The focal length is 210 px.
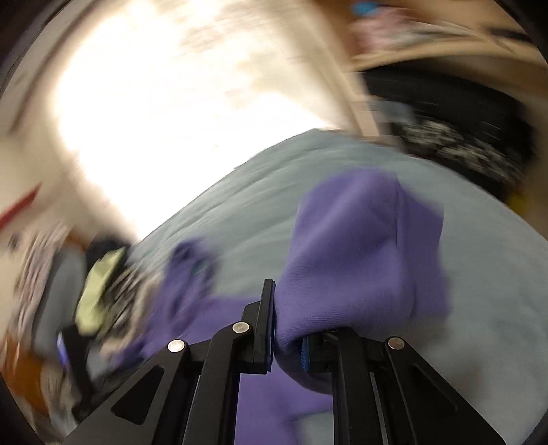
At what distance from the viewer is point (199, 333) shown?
37.4 centimetres

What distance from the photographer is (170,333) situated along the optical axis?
1.307 ft

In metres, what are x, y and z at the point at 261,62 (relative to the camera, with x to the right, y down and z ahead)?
(-0.112, -0.909, 0.853)

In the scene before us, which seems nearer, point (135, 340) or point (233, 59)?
point (135, 340)

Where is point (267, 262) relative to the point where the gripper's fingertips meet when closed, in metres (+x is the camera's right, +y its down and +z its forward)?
(-0.032, 0.026, 0.318)

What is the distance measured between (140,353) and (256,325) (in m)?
0.534

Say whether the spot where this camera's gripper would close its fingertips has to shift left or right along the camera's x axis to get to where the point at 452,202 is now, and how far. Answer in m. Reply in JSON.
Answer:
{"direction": "right", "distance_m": 0.314}

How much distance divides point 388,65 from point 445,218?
2.470 ft

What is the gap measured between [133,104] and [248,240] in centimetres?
127.9

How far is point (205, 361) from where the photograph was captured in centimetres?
5.6

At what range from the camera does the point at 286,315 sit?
8.0 centimetres

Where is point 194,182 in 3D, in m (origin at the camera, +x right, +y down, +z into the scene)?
(-0.579, -0.330, 1.291)

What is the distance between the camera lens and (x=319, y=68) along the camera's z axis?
0.851m

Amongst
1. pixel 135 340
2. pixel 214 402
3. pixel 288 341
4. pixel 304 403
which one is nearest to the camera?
pixel 214 402

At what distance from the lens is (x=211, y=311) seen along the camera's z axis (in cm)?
41.3

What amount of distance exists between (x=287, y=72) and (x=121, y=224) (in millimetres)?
1669

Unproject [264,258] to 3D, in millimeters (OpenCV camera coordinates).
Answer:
(-39, 56, 460)

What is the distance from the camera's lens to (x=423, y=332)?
0.630 ft

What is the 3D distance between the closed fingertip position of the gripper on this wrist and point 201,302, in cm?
38.9

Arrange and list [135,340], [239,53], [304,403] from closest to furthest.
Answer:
[304,403] < [135,340] < [239,53]

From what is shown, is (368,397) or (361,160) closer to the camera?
(368,397)

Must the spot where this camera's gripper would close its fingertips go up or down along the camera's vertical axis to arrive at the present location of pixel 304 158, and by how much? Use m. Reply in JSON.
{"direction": "up", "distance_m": 0.308}

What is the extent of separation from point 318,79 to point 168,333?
1.246m

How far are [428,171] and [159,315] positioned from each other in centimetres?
75.1

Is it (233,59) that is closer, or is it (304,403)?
(304,403)

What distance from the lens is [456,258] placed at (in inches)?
9.04

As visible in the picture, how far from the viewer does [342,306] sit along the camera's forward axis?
76 millimetres
